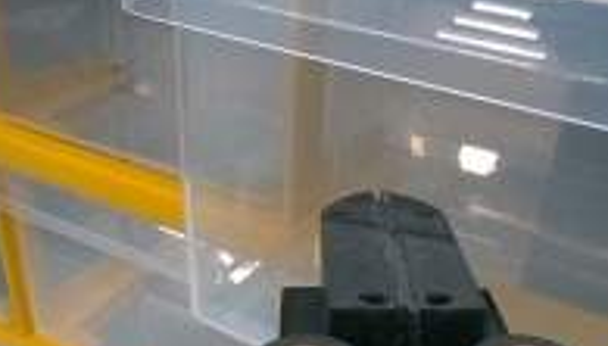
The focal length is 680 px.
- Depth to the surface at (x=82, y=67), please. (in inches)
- 8.0 in or so.
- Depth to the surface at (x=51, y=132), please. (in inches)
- 8.7 in or so.
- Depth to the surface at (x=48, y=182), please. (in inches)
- 8.7 in or so.
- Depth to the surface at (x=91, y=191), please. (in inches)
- 8.3 in or so.
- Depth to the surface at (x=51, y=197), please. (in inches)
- 8.7 in or so.
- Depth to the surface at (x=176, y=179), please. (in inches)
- 7.9 in or so.
